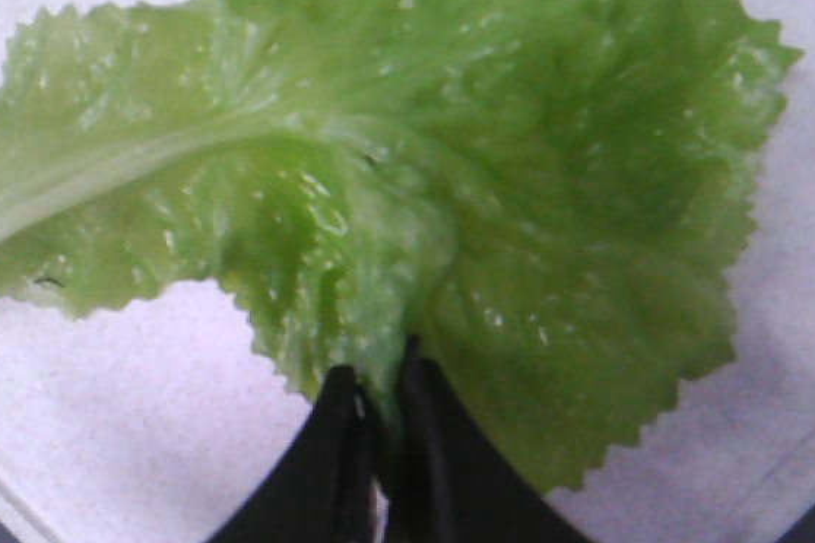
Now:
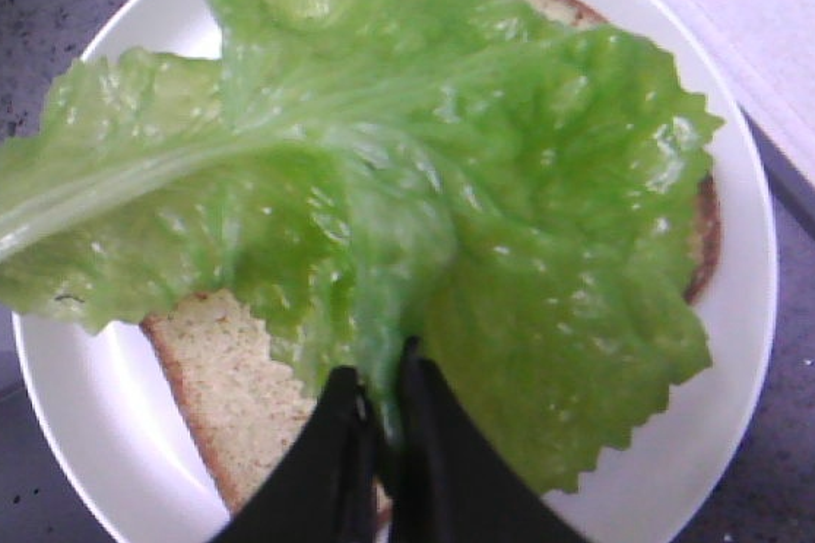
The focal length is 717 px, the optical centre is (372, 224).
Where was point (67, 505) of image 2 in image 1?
out of view
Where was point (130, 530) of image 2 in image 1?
out of view
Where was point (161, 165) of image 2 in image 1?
moved
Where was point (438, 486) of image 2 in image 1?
on the gripper
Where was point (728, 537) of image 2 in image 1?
out of view
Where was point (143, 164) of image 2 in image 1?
moved
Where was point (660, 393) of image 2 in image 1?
moved
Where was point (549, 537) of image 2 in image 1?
on the gripper
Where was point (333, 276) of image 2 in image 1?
moved
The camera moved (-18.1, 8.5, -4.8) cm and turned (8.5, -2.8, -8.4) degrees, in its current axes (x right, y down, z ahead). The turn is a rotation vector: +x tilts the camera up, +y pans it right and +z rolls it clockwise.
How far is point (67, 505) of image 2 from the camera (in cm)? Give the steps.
In image 1: out of view, so can't triangulate
Depth by eye ≈ 19.0 cm
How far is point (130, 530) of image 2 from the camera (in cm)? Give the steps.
In image 1: out of view, so can't triangulate
Depth by eye ≈ 17.4 cm
